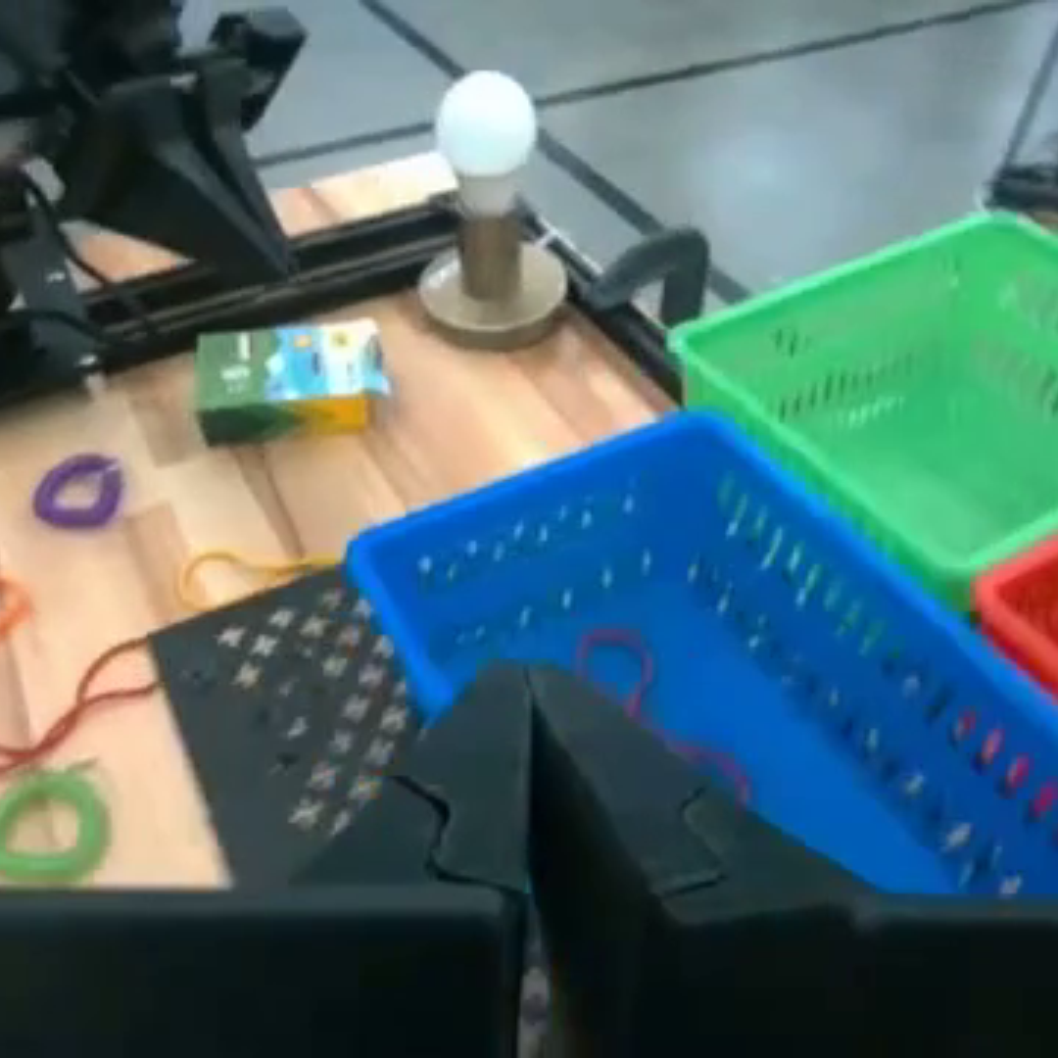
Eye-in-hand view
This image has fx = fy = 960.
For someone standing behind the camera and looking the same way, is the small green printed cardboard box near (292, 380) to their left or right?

left

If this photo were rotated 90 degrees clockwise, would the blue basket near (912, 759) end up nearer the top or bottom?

bottom

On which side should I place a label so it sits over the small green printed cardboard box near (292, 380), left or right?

left

